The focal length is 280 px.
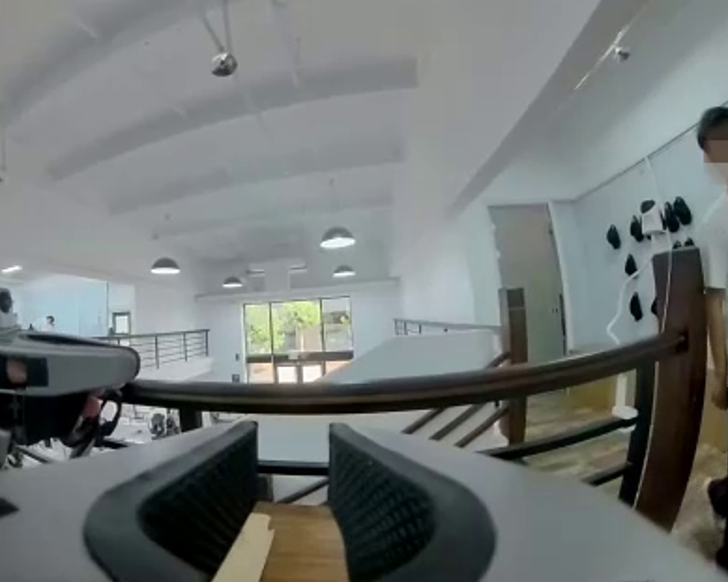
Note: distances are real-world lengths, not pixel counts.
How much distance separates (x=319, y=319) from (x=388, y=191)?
10.500 feet

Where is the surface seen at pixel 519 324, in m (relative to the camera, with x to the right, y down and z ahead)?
(1.120, 0.241, 2.005)

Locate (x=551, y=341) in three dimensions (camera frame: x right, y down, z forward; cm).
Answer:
(221.7, 58.8, 319.1)

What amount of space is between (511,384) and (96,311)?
7.105 metres

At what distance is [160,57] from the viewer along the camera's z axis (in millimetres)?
1650

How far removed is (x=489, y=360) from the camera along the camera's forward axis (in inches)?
83.58

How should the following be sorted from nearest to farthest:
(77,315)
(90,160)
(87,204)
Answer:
(90,160) → (87,204) → (77,315)

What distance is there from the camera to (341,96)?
2.732 m

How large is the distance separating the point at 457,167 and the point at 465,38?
1.019 metres

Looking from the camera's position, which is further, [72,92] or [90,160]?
[90,160]

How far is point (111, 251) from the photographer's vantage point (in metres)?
4.064

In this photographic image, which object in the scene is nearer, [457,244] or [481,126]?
[481,126]

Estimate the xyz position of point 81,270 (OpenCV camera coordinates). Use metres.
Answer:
(-5.200, -0.351, 3.605)

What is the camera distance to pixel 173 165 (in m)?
3.283

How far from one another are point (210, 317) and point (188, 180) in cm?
344.3

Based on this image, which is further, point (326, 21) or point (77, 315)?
point (77, 315)

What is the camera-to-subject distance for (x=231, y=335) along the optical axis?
6.042 metres

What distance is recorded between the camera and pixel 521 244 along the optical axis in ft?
10.718

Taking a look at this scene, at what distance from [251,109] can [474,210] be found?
2.787m

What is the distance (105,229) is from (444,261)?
19.642 feet

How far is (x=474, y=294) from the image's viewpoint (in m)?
3.118

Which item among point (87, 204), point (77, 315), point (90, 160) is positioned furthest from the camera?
point (77, 315)

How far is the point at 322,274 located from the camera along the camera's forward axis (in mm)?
6464
